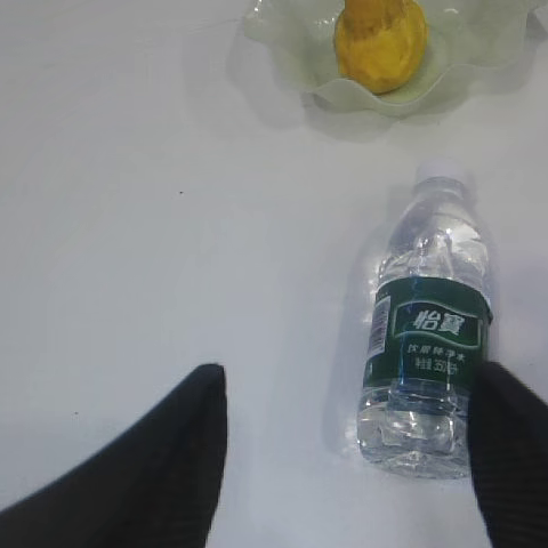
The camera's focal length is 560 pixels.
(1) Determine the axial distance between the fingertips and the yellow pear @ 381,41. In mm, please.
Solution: Roughly 314 mm
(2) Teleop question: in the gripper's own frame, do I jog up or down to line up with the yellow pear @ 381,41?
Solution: Up
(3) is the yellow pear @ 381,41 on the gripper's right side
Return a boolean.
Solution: True
